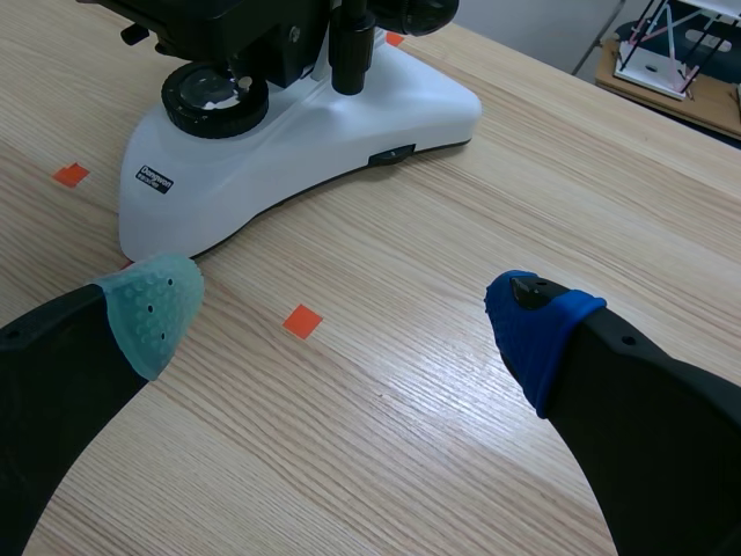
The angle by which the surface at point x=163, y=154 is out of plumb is 65°.
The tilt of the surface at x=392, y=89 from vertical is 79°.
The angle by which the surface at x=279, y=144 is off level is 50°.
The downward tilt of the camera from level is 60°.
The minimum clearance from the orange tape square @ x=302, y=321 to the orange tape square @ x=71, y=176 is 19.3 centimeters.
